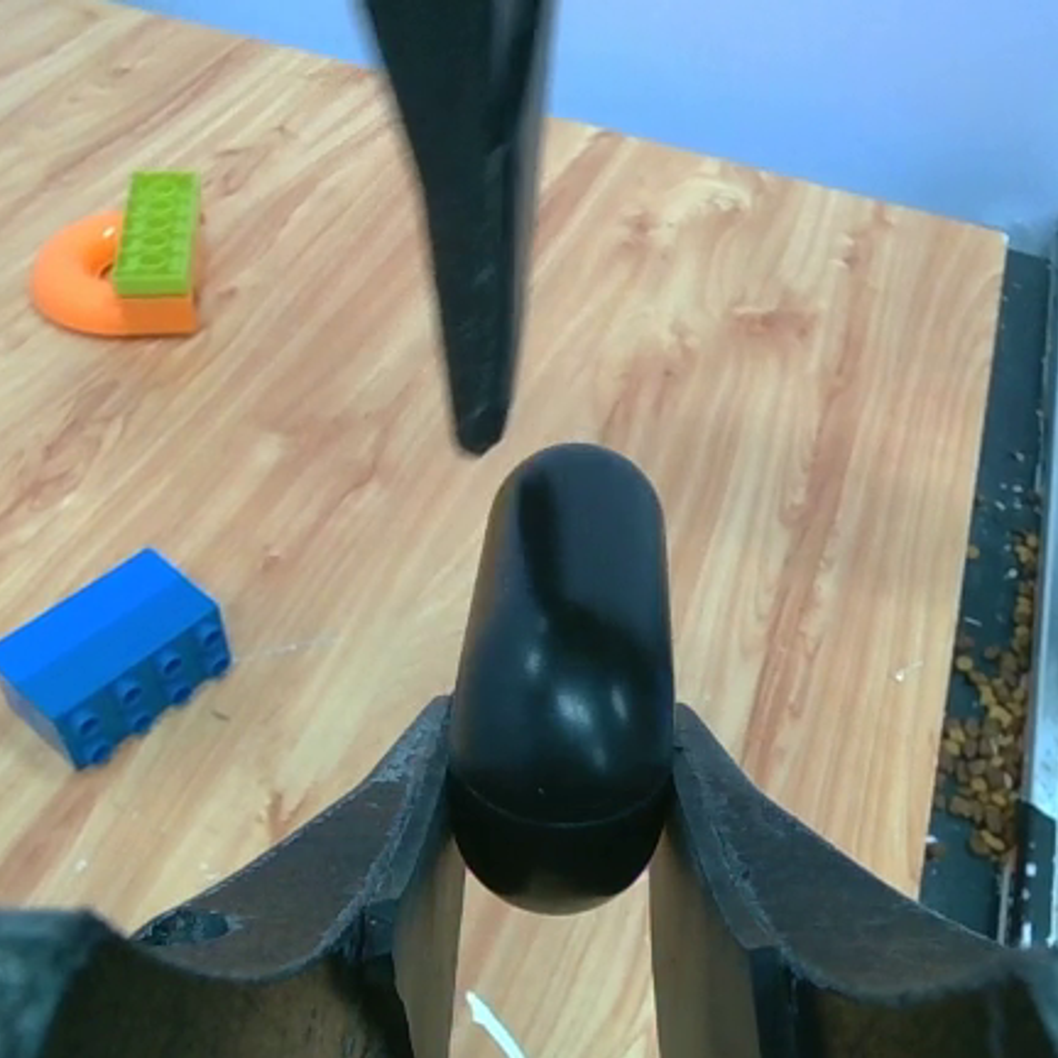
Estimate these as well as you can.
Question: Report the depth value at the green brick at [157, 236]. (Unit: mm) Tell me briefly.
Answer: About 495 mm from the camera.

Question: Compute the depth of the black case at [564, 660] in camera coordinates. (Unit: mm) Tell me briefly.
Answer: Somewhere near 115 mm.

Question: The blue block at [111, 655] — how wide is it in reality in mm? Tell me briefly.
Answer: Looks like 67 mm.

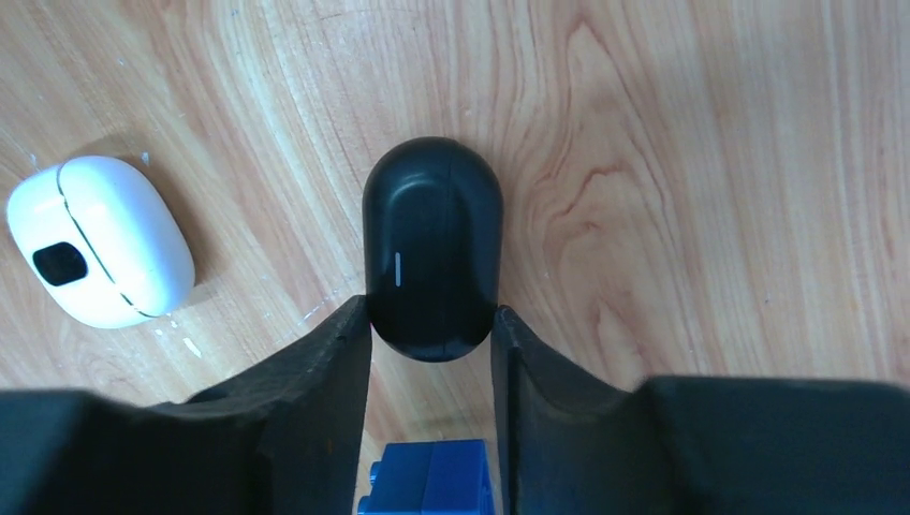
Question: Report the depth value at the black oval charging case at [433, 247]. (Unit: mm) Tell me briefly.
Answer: About 125 mm from the camera.

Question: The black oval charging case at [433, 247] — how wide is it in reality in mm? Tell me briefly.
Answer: Looks like 39 mm.

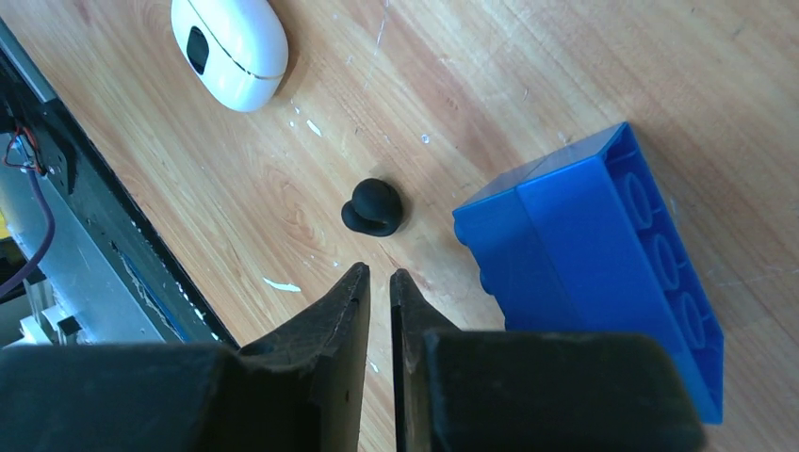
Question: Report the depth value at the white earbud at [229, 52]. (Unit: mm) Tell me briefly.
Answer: About 144 mm from the camera.

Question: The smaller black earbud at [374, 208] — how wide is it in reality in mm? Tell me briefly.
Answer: Looks like 21 mm.

